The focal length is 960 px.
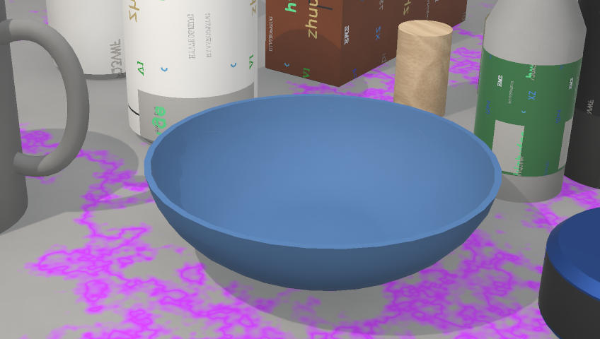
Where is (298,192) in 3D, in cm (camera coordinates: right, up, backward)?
(-0.1, -1.2, -48.6)

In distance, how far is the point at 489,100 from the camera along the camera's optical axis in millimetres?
480

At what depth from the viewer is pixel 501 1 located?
468 millimetres

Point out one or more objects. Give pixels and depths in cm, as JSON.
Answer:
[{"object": "cylinder", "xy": [423, 65], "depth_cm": 57.0}]

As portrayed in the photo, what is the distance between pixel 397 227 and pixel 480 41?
0.312 m

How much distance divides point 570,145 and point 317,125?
136mm

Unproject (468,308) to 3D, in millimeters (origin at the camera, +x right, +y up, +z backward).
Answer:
(71, -59, -404)

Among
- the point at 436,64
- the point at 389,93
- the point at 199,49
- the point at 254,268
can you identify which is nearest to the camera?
the point at 254,268

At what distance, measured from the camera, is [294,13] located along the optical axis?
63.3cm

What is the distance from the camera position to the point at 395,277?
38.7cm

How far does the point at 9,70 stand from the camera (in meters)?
0.442

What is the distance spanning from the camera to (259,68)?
665 millimetres

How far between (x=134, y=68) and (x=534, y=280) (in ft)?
0.799

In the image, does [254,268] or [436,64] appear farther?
[436,64]

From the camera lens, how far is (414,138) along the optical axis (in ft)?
1.589

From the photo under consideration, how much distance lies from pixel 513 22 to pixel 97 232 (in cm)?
22.2

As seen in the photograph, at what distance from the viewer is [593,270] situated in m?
0.367
